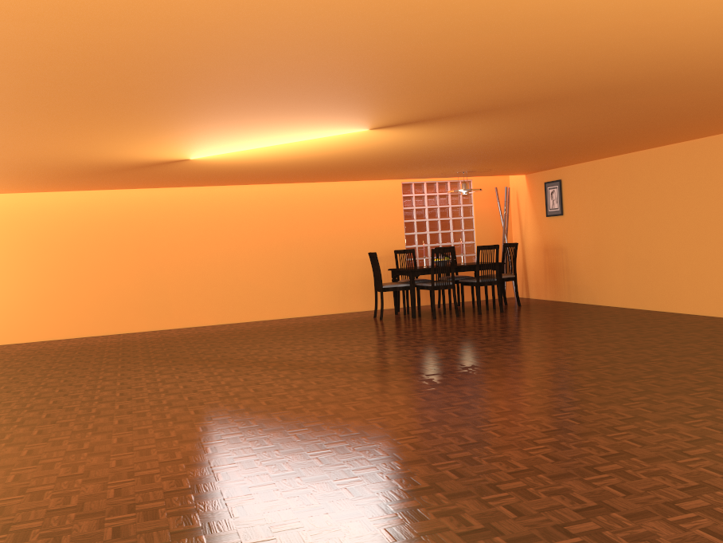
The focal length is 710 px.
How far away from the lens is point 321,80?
3421mm

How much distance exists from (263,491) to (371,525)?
552 millimetres

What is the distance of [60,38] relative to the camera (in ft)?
8.20

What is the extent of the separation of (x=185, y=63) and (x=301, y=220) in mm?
6312

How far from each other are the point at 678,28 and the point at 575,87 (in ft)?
3.52

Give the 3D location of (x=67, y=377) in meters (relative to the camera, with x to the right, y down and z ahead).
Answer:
(-2.34, 0.84, 5.57)

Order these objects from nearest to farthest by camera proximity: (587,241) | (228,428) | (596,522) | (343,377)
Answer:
(596,522)
(228,428)
(343,377)
(587,241)

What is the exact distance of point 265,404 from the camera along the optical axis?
13.7 feet

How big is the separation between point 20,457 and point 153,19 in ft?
7.21

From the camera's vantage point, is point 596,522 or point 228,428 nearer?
point 596,522

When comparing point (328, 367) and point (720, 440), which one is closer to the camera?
point (720, 440)

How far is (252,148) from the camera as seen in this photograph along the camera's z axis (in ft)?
18.2

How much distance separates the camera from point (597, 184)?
8352 mm

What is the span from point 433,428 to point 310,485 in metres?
0.90

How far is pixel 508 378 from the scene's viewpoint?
452 cm

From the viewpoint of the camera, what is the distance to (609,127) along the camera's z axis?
18.8 feet

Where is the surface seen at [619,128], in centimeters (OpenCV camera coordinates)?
(211, -116, 580)

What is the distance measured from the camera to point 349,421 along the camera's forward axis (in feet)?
12.0

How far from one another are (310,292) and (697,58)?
6392 millimetres

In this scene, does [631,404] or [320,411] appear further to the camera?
[320,411]

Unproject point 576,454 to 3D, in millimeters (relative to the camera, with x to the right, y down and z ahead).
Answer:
(874, 746, 2908)

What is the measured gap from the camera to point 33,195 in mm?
8214

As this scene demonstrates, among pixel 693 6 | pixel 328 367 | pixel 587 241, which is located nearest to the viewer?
pixel 693 6
